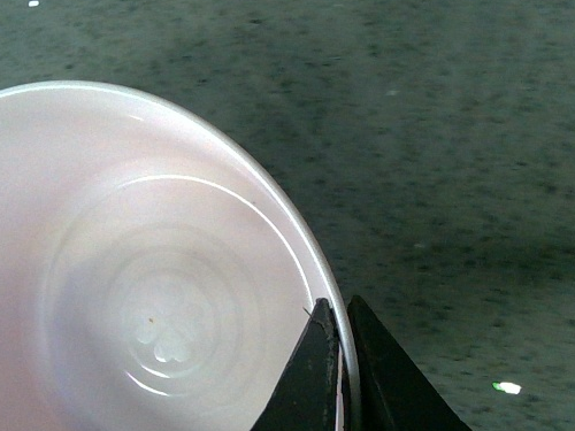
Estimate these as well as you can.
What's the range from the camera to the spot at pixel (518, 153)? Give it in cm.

14.4 centimetres

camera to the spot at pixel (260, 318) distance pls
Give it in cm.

12.9 centimetres

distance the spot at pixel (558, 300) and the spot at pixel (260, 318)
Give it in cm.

8.9 centimetres

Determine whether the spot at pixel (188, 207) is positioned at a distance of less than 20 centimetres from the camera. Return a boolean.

True

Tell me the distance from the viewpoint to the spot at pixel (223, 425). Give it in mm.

132 millimetres

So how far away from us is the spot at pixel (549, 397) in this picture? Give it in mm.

131 millimetres

